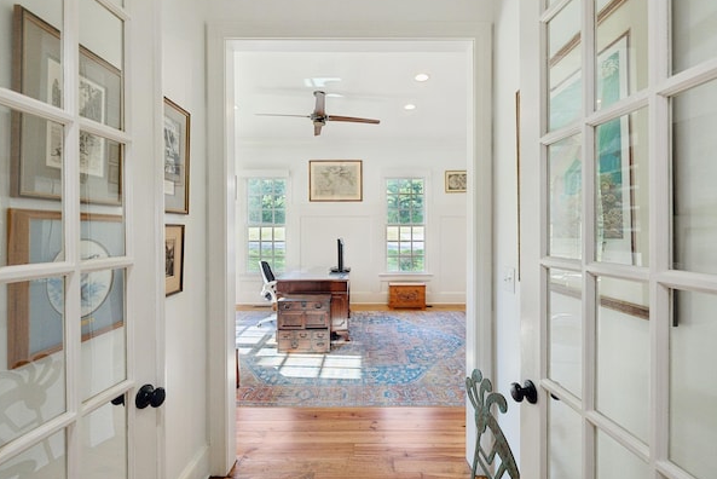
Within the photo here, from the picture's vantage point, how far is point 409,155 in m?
6.54

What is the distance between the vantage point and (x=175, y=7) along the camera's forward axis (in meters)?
1.63

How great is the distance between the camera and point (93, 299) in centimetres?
91

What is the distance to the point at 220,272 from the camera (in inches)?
77.0

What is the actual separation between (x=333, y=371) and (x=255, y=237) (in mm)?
3806

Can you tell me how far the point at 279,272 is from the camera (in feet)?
21.7

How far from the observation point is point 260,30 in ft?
6.31

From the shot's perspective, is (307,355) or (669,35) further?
(307,355)

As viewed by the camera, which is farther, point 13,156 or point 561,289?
point 561,289

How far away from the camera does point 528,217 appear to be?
1.06m

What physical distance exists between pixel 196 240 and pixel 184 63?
2.80 feet

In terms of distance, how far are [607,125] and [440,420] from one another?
7.55ft

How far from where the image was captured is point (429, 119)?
5.26 m

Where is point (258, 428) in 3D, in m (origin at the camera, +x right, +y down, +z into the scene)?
(-0.68, 1.29, 2.43)

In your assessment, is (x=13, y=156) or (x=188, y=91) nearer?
(x=13, y=156)

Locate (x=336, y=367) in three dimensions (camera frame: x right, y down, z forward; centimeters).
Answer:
(-22, 128, 357)

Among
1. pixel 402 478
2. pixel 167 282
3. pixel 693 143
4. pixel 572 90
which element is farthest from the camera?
pixel 402 478

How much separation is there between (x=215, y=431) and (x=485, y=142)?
2.15 meters

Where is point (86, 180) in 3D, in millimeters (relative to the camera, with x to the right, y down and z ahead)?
(-659, -142, 881)

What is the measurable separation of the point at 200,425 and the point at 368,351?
2399 millimetres

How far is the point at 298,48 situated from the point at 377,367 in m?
2.87

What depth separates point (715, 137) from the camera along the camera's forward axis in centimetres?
57

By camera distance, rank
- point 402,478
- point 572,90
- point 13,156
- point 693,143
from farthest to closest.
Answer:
point 402,478 > point 572,90 > point 13,156 > point 693,143
